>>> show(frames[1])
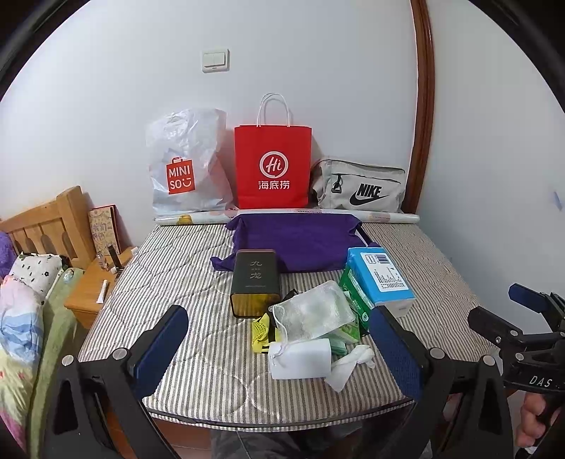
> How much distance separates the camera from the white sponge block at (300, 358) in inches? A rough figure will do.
10
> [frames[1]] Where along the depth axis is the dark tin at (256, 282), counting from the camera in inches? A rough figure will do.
13
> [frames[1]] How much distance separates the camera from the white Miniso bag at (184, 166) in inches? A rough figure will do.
21
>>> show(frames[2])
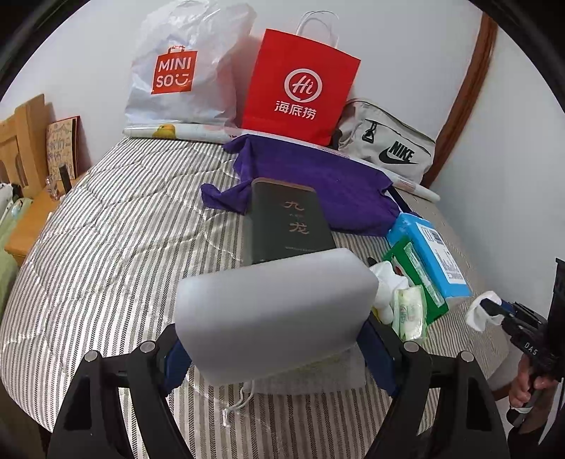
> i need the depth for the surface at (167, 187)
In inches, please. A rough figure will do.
11
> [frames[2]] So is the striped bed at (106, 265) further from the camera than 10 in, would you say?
No
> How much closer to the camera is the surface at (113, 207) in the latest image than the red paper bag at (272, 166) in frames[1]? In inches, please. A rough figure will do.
15
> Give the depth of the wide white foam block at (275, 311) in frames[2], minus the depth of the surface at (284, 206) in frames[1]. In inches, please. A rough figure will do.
-24
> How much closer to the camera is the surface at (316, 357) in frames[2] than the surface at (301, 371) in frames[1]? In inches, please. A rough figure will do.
6
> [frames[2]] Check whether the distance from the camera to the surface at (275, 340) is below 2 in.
No
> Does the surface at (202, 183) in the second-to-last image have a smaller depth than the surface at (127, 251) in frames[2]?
No
